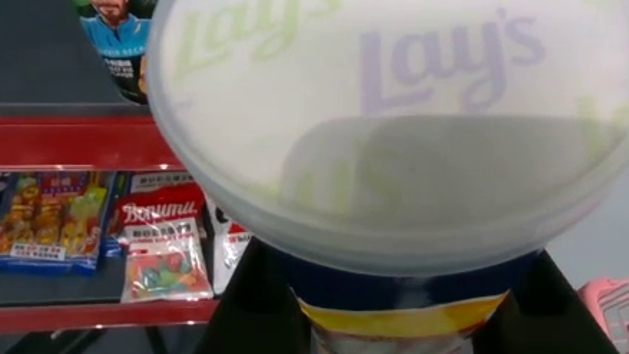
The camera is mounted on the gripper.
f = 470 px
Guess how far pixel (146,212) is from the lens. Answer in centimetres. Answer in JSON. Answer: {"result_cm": 72}
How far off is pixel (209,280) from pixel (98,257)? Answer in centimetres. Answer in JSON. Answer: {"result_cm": 16}
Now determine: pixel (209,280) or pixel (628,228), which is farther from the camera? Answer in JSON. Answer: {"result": "pixel (628,228)"}
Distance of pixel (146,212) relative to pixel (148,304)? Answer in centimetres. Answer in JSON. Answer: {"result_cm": 13}
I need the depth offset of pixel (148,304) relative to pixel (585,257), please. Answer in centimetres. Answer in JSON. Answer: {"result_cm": -59}
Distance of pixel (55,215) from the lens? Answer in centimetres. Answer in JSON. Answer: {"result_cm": 73}
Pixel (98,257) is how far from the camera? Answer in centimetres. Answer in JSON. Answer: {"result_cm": 71}
